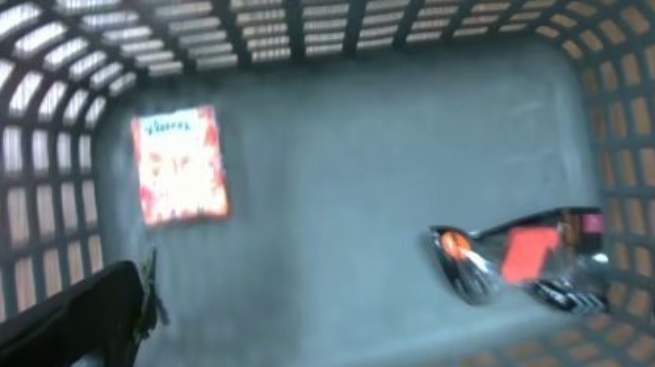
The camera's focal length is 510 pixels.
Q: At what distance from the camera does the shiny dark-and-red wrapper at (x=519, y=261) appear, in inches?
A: Approximately 15.2 inches.
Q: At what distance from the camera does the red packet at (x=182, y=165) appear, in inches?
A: Approximately 12.7 inches.
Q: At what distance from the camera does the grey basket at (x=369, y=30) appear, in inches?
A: Approximately 13.2 inches.
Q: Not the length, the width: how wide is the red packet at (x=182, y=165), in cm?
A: Approximately 5.1 centimetres.
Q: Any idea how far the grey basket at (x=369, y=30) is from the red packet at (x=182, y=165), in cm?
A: Approximately 14.7 centimetres.
